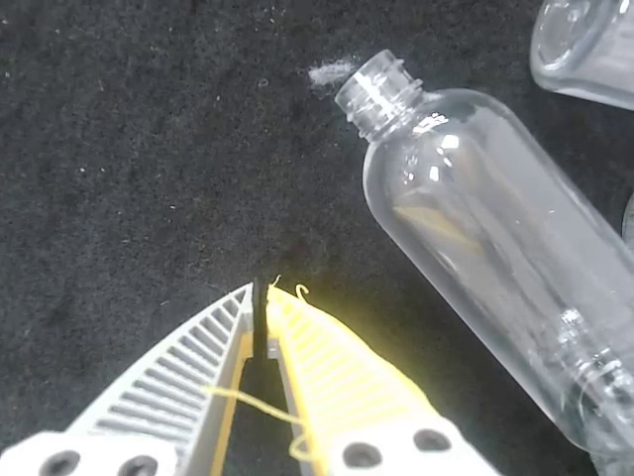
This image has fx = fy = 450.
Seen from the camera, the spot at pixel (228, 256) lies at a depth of 152 mm.
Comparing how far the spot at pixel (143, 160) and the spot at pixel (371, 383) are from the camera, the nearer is the spot at pixel (371, 383).
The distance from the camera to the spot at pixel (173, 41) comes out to 151 mm.
